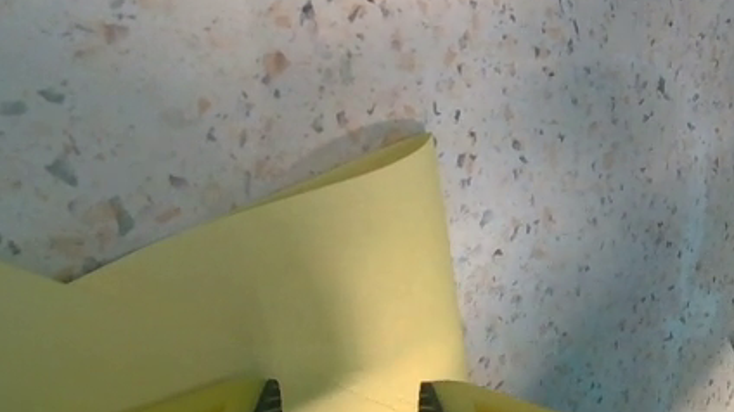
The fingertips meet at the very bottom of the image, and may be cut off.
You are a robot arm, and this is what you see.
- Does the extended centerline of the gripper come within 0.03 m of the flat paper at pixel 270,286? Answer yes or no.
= yes
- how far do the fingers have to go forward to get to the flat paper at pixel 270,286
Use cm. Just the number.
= 0.7
